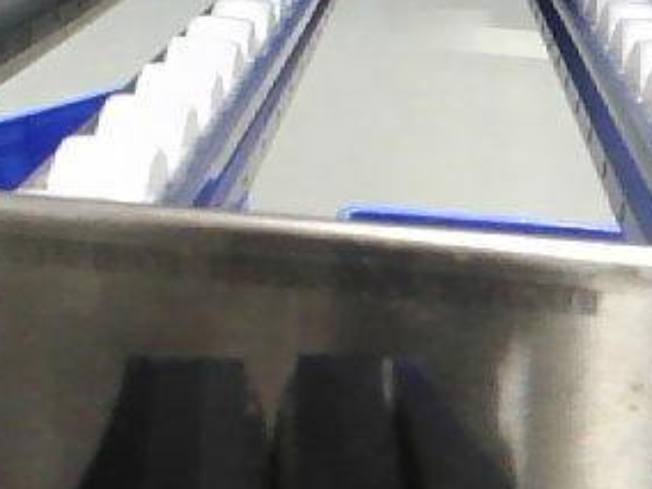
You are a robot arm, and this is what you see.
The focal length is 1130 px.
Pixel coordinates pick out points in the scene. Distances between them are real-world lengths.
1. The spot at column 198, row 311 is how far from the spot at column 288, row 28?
Approximately 32.2 centimeters.
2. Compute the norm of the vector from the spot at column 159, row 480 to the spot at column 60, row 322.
Approximately 6.0 centimeters.
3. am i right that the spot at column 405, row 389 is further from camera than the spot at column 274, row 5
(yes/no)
No.
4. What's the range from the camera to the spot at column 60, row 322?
Approximately 14.6 centimeters.
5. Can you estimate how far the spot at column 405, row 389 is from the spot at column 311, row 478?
Approximately 1.7 centimeters.
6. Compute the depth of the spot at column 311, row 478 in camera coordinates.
Approximately 9.5 centimeters.
